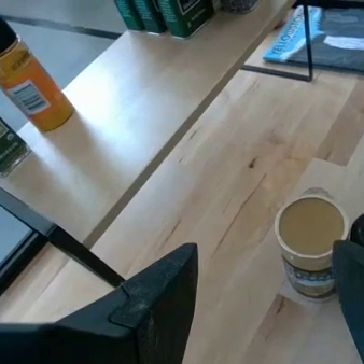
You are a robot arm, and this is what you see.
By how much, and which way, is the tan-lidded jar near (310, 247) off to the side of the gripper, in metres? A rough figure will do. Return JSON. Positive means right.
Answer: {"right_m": 0.05}
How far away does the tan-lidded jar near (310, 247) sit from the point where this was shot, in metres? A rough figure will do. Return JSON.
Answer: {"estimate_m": 0.27}
